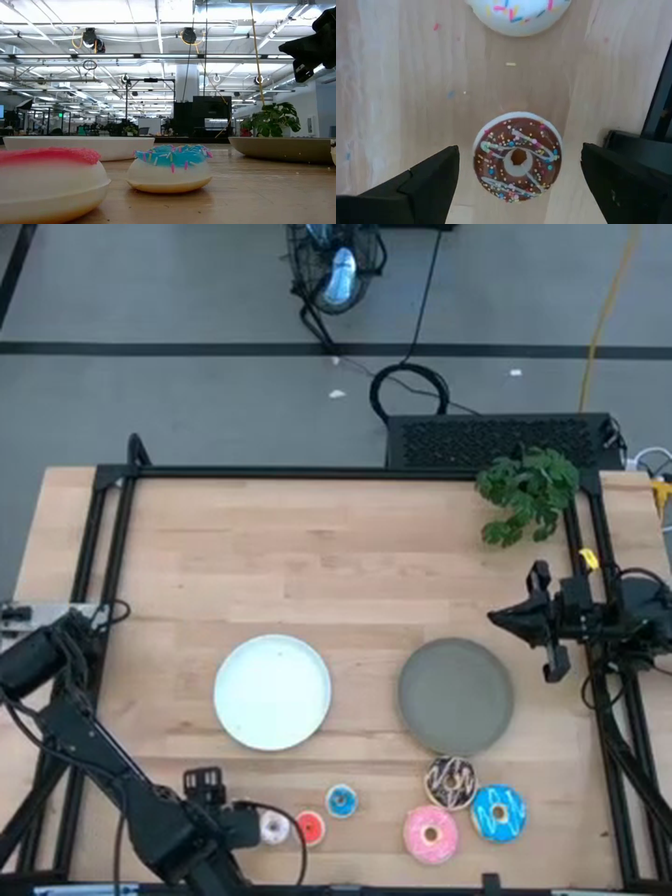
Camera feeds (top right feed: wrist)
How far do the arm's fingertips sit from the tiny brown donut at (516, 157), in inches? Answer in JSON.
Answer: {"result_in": 0.2}
